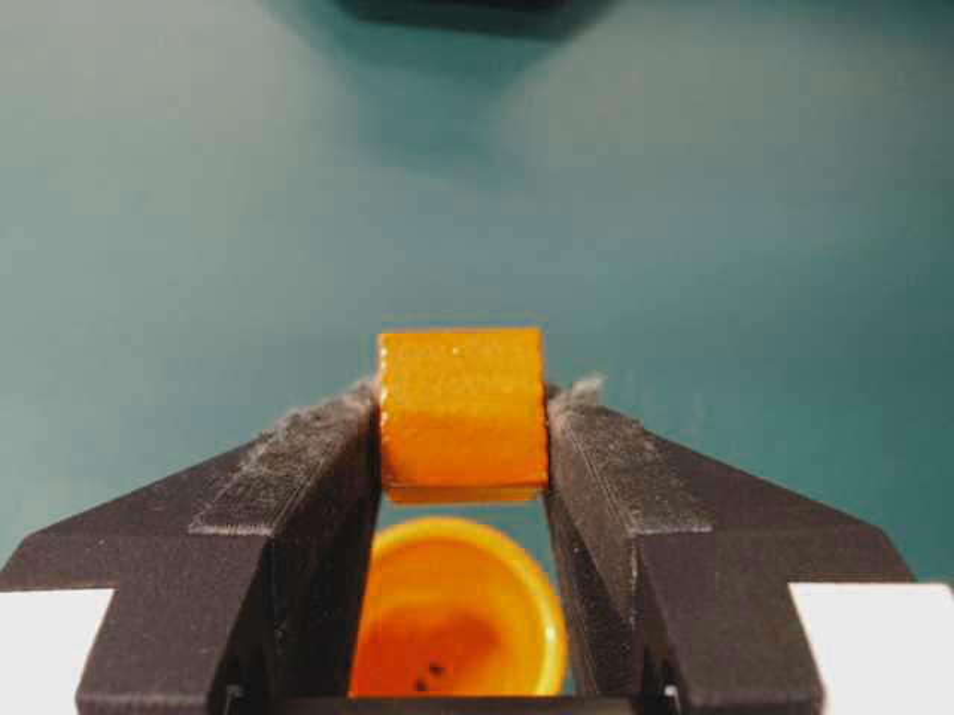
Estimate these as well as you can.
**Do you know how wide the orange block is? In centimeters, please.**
Approximately 2.6 centimetres

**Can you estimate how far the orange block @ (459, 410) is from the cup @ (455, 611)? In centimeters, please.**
Approximately 14.8 centimetres

